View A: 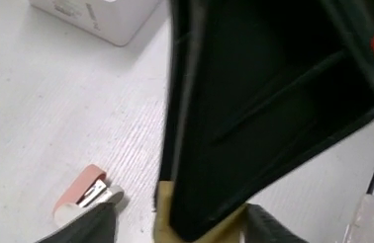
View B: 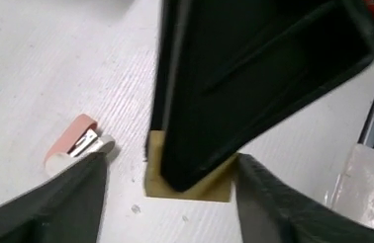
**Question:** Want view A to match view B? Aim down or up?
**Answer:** Down.

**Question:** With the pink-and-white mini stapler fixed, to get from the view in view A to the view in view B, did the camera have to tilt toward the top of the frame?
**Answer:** No.

